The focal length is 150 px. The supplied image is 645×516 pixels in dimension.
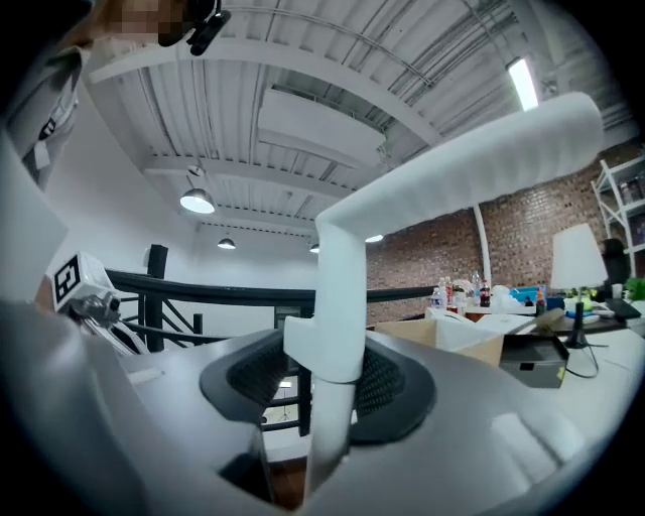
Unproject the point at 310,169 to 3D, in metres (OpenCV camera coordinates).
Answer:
(-0.122, -1.572, 2.601)

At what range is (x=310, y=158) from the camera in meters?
2.32

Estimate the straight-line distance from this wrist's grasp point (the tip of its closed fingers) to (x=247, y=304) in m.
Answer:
0.59

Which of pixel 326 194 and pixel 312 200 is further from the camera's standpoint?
pixel 312 200

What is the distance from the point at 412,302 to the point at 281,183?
148.33 inches

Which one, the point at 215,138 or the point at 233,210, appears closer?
the point at 215,138

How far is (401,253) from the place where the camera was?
3.60m

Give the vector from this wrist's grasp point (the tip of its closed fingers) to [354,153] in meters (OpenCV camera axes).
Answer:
(0.499, -1.408, 1.687)

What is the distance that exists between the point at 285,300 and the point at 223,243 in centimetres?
436.7

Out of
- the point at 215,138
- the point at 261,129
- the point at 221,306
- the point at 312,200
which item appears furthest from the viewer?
the point at 221,306

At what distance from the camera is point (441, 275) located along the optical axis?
2564mm

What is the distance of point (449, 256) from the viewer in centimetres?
244.3

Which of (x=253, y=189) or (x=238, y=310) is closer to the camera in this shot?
(x=253, y=189)

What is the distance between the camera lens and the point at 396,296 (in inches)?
37.05

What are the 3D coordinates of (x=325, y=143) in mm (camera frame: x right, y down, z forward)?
(94, -1390, 1656)

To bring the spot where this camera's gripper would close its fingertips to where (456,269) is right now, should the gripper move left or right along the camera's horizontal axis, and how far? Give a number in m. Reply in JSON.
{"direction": "right", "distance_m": 2.641}

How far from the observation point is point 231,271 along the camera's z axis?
4.97 m

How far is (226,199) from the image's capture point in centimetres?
349.8

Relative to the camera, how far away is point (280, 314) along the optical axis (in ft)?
19.07

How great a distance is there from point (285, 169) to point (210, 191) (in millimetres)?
2089

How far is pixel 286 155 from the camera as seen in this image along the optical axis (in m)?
2.25

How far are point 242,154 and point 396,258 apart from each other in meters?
4.12

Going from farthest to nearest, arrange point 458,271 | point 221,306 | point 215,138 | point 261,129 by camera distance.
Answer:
point 221,306 → point 458,271 → point 215,138 → point 261,129

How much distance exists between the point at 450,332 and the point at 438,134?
8.222 ft

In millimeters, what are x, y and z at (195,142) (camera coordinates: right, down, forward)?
(-1953, -1792, 1697)

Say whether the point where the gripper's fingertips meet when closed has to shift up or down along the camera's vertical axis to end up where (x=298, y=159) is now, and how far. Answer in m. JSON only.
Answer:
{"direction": "up", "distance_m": 1.678}

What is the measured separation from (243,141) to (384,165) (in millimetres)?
2197
